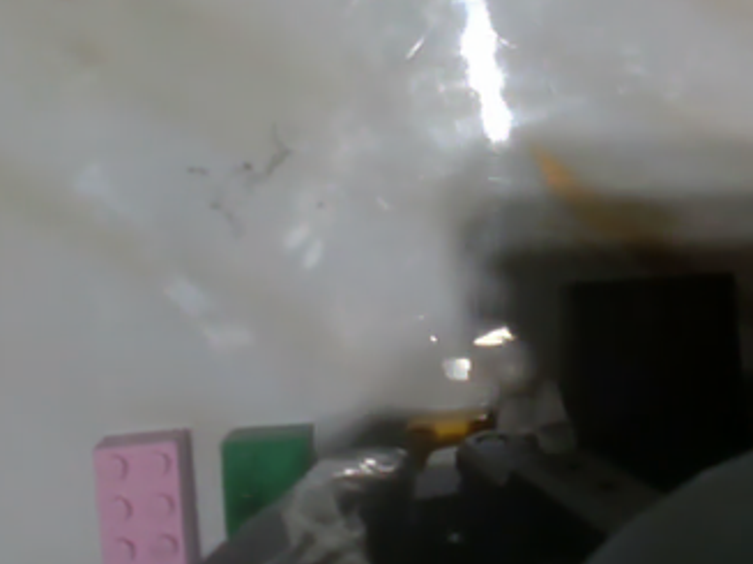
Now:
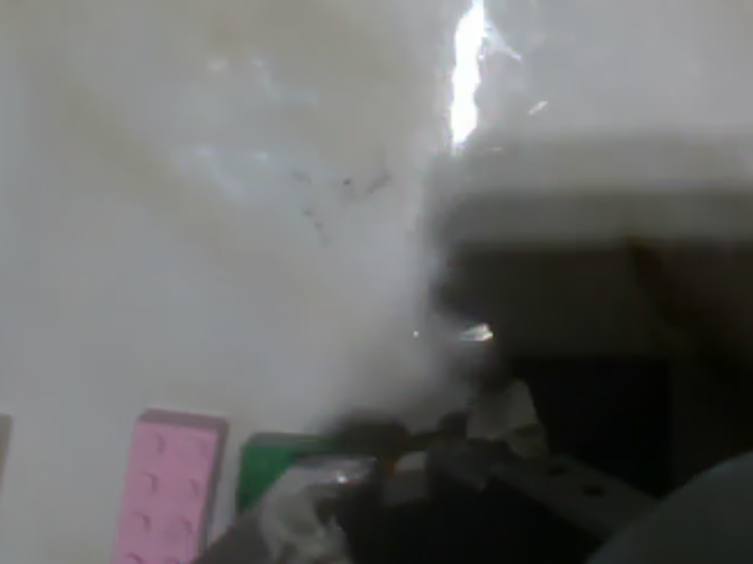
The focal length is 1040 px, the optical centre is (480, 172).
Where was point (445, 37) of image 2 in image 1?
[309, 5]
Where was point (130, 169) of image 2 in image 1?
[28, 205]
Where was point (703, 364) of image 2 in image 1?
[638, 265]
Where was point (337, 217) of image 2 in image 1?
[244, 205]
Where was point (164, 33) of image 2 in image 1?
[29, 63]
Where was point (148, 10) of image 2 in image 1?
[7, 44]
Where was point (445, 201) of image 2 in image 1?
[348, 164]
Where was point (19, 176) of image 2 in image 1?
out of view
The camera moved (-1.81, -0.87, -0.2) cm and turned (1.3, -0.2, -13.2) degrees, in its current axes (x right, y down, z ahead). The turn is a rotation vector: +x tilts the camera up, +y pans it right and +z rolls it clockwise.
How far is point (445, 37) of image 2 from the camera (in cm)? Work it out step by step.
In image 1: (309, 5)
Lens distortion: small
With the camera's turn undone = (309, 5) rotated by (-1.3, 0.2, 13.2) degrees = (353, -5)
Disparity in x = 353 - 445 = -92 px
Pixels from centre = 353 - 480 = -127 px
Depth = (focal length · move right - pixels from centre · move ahead) / disparity = (1040 · (-1.81) - (-127) · (-0.2)) / (-92) = (-1882.4 - 25.4) / (-92) = -1907.8 / (-92) = 20.7 cm
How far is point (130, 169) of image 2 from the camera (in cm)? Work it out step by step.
In image 1: (28, 205)
Lens distortion: small
With the camera's turn undone = (28, 205) rotated by (-1.3, 0.2, 13.2) degrees = (34, 125)
Disparity in x = 34 - 130 = -96 px
Pixels from centre = 34 - 480 = -446 px
Depth = (focal length · move right - pixels from centre · move ahead) / disparity = (1040 · (-1.81) - (-446) · (-0.2)) / (-96) = (-1882.4 - 89.2) / (-96) = -1971.6 / (-96) = 20.5 cm
